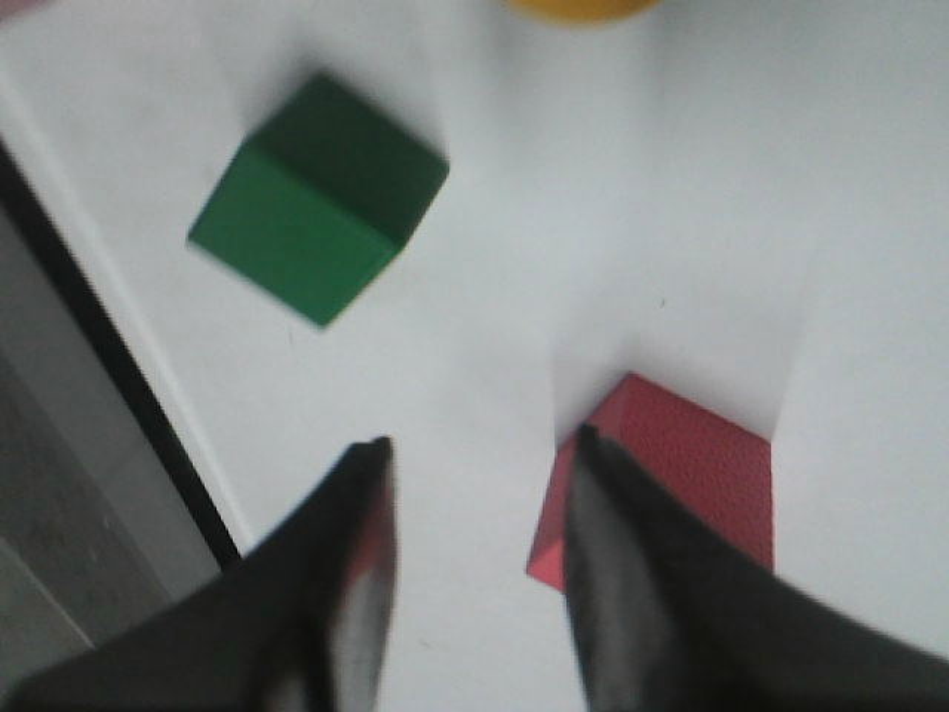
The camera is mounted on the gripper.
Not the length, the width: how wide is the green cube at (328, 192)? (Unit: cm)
4.6cm.
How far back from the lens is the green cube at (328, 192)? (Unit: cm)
17.9cm.
